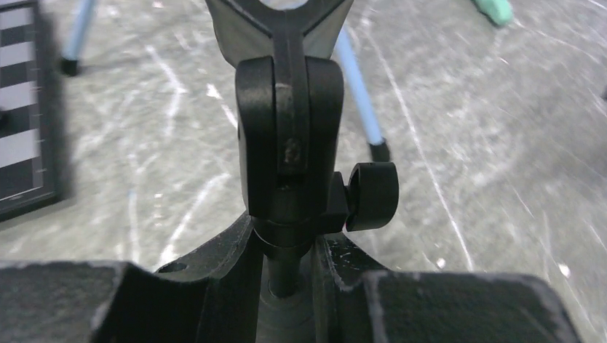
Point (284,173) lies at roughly 0.080 m from the camera.
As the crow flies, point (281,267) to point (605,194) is 0.356 m.
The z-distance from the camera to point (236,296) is 0.080 m.
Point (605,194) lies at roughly 0.306 m from the camera.
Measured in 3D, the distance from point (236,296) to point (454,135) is 0.323 m.
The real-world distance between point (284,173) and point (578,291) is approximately 0.313 m.
